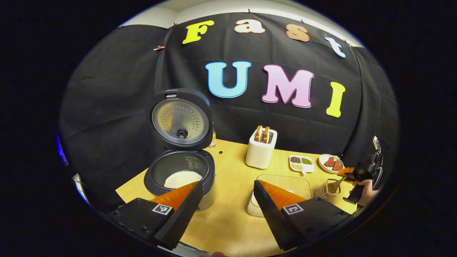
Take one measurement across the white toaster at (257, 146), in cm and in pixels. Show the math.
True span ≈ 12.1 cm
Opposite edges: (248, 144), (273, 151)
Span in pixels = sqrt((273 - 248)^2 + (151 - 144)^2) = 26 px
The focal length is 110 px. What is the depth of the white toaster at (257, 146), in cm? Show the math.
Distance from the camera = focal length * true span / span in pixels = 110 * 12.1 / 26 = 51.2 cm
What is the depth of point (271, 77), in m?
0.638
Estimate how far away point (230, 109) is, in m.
0.787
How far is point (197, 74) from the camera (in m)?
0.753
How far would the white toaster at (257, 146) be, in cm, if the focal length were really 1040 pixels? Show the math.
Distance from the camera = focal length * true span / span in pixels = 1040 * 12.1 / 26 = 484.0 cm
